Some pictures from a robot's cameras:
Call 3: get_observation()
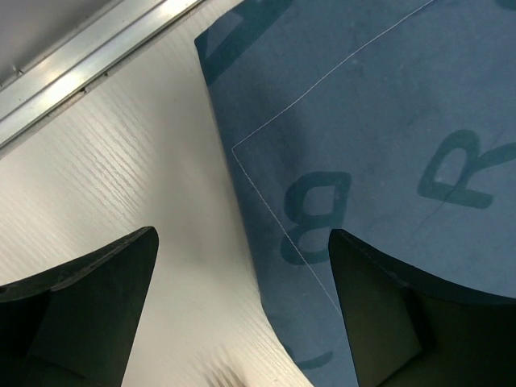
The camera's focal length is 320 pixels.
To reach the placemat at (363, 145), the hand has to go right.
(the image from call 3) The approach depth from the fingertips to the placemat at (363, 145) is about 0.05 m.
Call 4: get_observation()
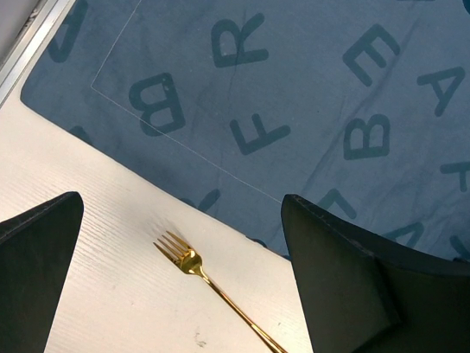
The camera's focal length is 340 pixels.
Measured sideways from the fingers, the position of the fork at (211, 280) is 0.02 m to the right.
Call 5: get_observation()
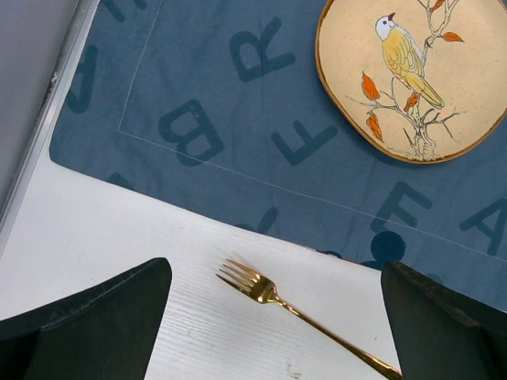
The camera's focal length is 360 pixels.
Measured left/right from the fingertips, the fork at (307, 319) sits 0.02 m to the right.
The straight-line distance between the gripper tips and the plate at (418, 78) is 0.29 m.
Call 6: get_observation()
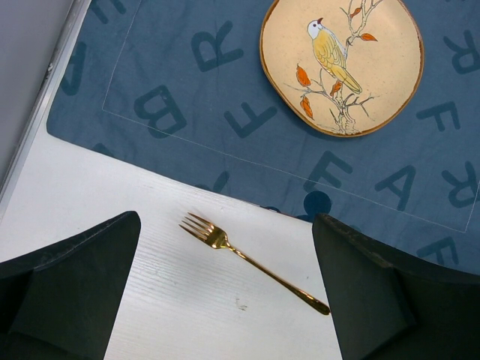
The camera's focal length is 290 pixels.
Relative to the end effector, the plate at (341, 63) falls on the right.
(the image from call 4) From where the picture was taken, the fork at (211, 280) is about 0.34 m away.
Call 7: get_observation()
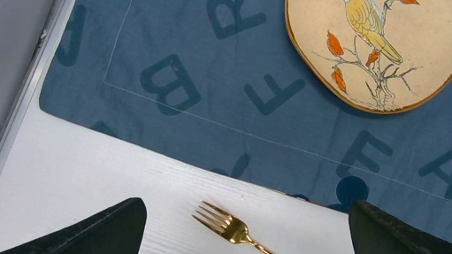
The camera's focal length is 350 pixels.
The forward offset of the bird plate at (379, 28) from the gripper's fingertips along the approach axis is 0.26 m.
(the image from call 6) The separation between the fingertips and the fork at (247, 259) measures 0.21 m.
